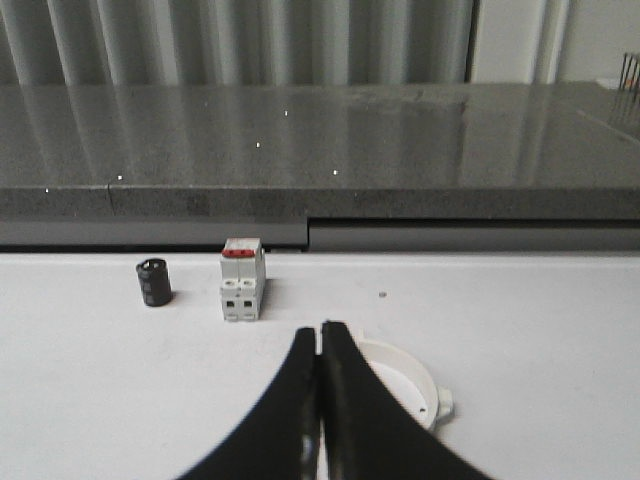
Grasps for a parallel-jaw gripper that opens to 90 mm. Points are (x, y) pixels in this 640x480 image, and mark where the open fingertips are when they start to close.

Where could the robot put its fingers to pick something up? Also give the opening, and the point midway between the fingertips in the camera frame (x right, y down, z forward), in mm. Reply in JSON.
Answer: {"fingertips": [[137, 308], [169, 270]], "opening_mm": 70, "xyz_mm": [-173, 64, 528]}

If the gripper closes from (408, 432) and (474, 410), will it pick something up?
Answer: Yes

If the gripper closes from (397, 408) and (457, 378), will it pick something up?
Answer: Yes

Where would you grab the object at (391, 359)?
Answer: [[407, 388], [442, 381]]

